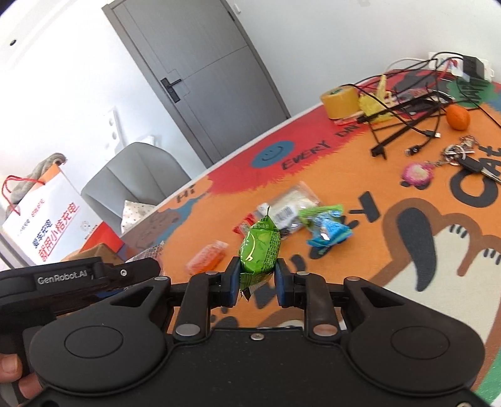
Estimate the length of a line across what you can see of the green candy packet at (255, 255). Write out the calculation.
Real size ≈ 2.2 cm
Edge pixels: (239, 251), (275, 261)
Size in pixels = √((275 − 239)² + (261 − 251)²) = 37 px
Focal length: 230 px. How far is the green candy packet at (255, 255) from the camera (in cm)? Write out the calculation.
Depth = focal length × real size / size in pixels = 230 × 2.2 / 37 = 13.7 cm
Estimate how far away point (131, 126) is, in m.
1.620
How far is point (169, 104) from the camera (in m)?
1.645
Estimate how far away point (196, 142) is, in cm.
185.5
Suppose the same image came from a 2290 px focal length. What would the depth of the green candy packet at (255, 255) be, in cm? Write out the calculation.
Depth = focal length × real size / size in pixels = 2290 × 2.2 / 37 = 136.2 cm
